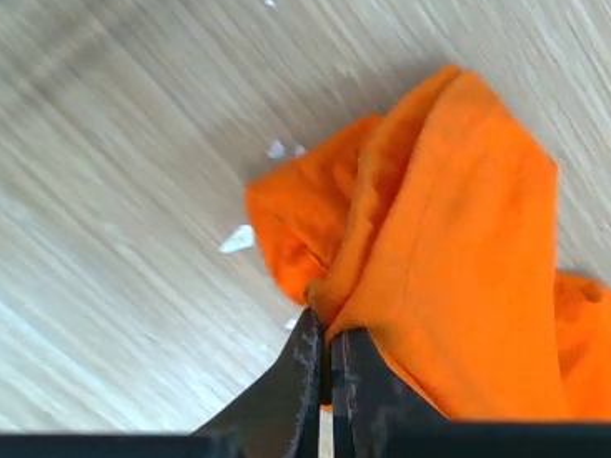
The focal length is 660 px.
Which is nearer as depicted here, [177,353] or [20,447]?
[20,447]

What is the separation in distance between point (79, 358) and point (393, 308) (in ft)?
0.513

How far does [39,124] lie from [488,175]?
17.7cm

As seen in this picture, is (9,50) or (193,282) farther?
(193,282)

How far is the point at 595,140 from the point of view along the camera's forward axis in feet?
1.074

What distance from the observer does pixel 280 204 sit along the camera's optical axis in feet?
0.898

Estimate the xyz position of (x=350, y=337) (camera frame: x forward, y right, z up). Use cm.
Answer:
(13.5, 0.9, -2.3)

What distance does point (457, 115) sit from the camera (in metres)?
0.269

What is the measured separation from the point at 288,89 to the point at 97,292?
115 mm

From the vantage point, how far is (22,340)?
264mm

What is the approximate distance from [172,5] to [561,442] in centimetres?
25.4

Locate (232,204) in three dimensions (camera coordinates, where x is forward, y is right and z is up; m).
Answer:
(0.279, -0.030, 0.010)

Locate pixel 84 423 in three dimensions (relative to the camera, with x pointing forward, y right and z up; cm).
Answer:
(27.7, -9.3, -8.2)

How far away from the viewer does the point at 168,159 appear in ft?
0.880

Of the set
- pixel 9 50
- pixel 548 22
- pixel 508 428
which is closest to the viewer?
pixel 508 428

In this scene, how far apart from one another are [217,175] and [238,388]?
0.096 meters

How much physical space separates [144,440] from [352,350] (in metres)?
0.092

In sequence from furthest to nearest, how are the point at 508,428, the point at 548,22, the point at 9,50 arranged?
the point at 548,22, the point at 9,50, the point at 508,428

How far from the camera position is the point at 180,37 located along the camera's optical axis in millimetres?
262

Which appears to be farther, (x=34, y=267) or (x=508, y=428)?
(x=34, y=267)

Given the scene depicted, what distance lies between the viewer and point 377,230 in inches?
7.13

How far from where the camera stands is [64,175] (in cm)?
25.8

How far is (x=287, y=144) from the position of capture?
28.1cm
